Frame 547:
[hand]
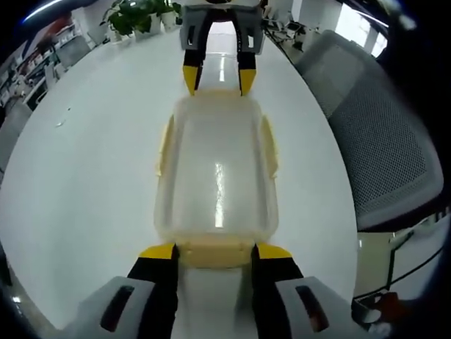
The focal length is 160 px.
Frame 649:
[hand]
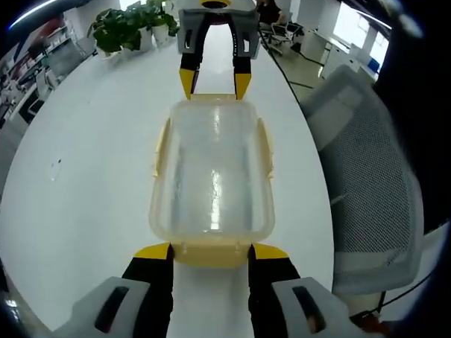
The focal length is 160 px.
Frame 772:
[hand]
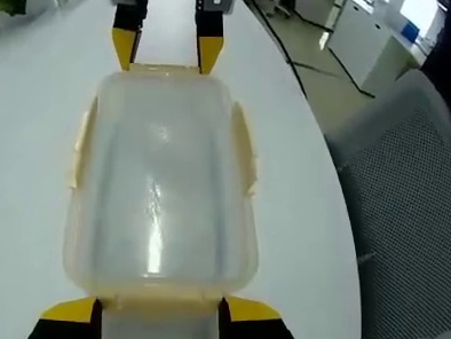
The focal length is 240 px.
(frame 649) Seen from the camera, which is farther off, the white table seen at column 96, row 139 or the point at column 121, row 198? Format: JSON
{"value": "white table seen at column 96, row 139"}
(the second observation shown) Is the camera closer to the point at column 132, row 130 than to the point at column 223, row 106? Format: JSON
{"value": false}
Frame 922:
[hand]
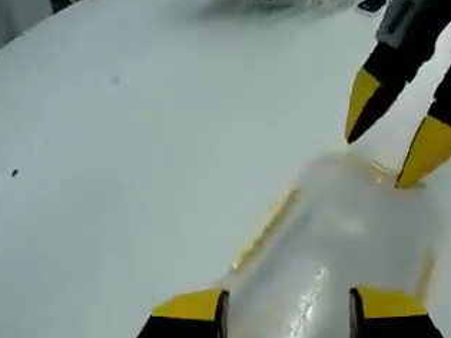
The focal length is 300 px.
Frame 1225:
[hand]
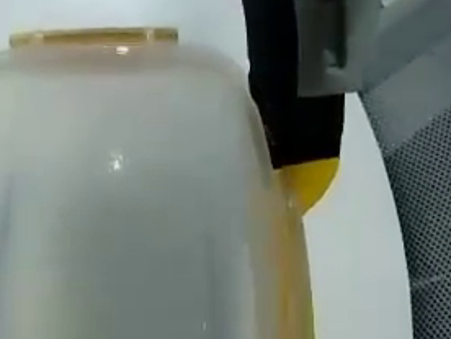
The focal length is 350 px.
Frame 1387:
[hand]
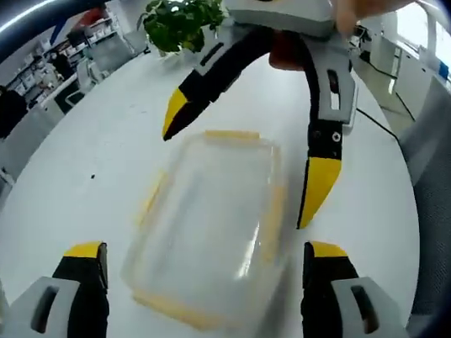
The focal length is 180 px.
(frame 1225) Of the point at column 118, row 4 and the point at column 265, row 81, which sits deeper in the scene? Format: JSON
{"value": "point at column 118, row 4"}
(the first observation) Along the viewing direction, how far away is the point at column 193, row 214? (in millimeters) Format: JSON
{"value_mm": 132}
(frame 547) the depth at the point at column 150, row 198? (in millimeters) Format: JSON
{"value_mm": 150}
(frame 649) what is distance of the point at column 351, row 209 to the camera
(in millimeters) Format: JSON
{"value_mm": 213}
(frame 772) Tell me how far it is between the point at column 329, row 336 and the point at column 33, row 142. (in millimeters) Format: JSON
{"value_mm": 372}
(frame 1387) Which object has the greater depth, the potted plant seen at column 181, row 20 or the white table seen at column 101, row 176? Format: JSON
{"value": "potted plant"}
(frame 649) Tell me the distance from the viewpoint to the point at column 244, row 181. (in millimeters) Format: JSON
{"value_mm": 197}
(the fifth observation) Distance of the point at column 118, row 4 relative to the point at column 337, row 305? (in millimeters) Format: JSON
{"value_mm": 255}
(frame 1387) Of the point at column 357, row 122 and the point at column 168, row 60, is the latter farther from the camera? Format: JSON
{"value": true}
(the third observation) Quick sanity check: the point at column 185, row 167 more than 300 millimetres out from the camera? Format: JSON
{"value": false}
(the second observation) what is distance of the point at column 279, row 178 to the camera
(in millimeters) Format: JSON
{"value_mm": 246}
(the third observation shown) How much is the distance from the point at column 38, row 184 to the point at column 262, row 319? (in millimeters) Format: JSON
{"value_mm": 227}
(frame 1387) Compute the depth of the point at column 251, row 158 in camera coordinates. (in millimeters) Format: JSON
{"value_mm": 267}
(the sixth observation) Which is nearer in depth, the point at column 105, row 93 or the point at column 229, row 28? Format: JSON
{"value": "point at column 229, row 28"}
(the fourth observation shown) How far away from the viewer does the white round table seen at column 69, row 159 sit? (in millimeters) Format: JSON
{"value_mm": 358}
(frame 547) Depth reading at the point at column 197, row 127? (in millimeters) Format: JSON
{"value_mm": 175}
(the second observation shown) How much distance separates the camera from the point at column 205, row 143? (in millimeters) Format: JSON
{"value_mm": 207}
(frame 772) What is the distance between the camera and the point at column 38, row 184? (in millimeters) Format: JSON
{"value_mm": 184}
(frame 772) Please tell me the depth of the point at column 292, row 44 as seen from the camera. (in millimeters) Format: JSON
{"value_mm": 2329}
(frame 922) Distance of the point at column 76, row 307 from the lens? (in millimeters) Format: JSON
{"value_mm": 238}
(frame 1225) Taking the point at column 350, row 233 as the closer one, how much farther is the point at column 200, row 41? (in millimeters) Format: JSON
{"value_mm": 48}
